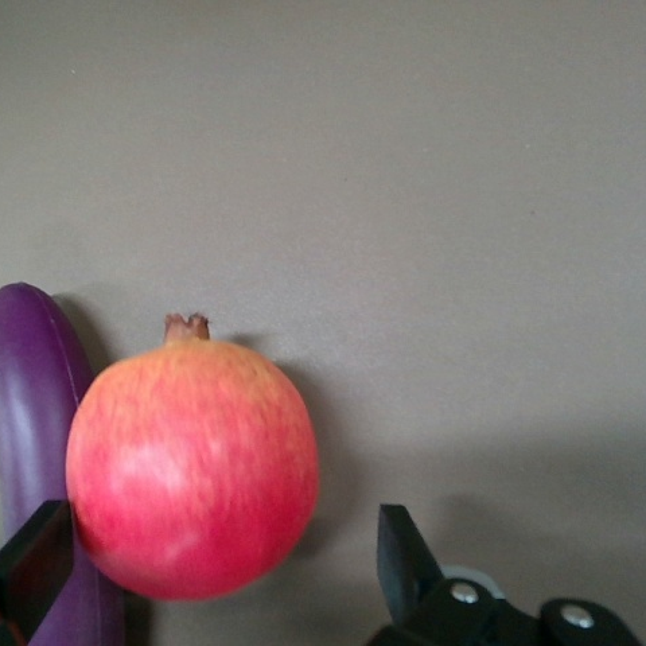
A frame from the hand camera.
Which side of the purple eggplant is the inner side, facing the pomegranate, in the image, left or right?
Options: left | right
right
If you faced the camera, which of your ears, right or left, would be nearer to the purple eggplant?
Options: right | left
right
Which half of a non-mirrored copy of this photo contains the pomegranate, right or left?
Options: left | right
left
